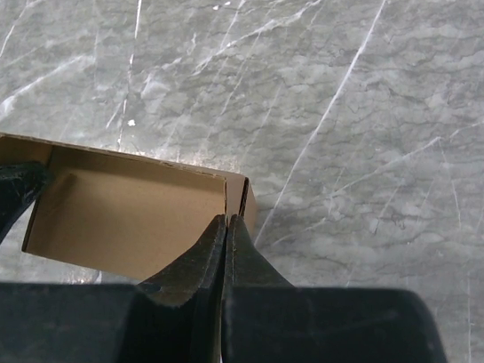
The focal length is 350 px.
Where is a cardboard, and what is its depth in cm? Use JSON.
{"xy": [118, 213], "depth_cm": 17.8}
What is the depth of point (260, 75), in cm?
28.5
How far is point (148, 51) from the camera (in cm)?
30.0
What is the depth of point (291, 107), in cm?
28.0
